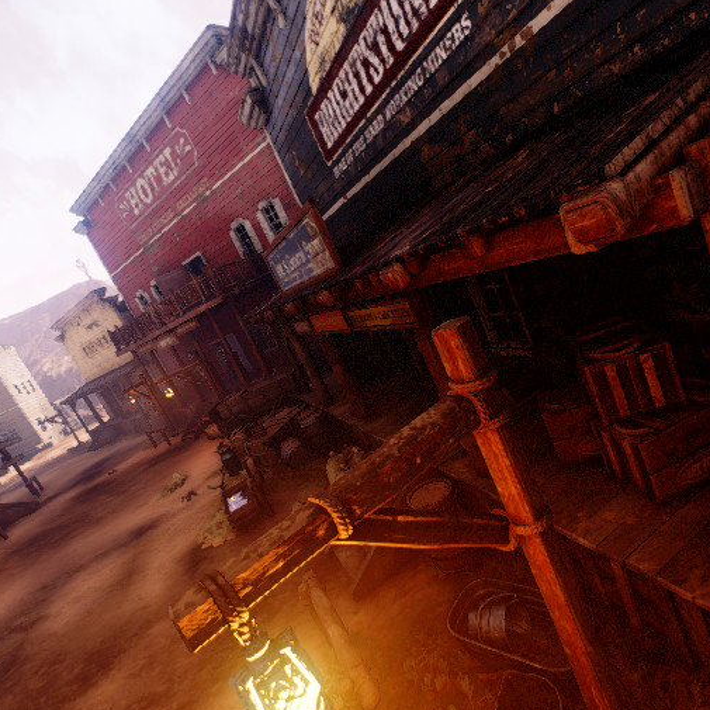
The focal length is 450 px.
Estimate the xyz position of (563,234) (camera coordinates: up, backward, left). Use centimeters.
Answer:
(61, -227, -107)

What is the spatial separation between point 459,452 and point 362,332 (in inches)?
221

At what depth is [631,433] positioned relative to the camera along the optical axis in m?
3.65

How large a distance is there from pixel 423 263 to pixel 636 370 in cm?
200

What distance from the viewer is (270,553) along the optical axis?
161cm

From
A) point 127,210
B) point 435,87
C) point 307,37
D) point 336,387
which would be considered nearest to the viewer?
point 435,87

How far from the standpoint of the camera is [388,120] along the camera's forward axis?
663cm

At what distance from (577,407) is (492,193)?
8.46ft

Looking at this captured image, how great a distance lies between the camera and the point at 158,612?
7.68 metres

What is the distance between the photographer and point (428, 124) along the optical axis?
19.4ft

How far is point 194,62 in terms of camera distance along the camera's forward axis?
16.8 metres

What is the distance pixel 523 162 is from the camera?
3187 millimetres

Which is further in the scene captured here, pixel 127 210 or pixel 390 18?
pixel 127 210

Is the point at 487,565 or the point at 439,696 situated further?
the point at 487,565

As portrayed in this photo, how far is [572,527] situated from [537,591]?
838 mm

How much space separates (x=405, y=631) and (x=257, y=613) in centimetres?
255

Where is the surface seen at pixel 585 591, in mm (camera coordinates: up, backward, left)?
(-2273, -4164, -2220)

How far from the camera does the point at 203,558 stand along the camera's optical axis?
8.79m

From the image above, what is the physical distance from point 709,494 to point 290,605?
5256 mm

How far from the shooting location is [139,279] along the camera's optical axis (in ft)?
82.9

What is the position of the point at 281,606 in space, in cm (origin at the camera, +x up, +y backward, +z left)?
(-355, -629, 102)

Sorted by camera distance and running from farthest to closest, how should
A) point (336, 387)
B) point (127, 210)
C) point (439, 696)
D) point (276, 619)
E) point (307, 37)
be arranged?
point (127, 210) > point (336, 387) > point (307, 37) > point (276, 619) > point (439, 696)

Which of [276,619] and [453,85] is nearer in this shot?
[453,85]
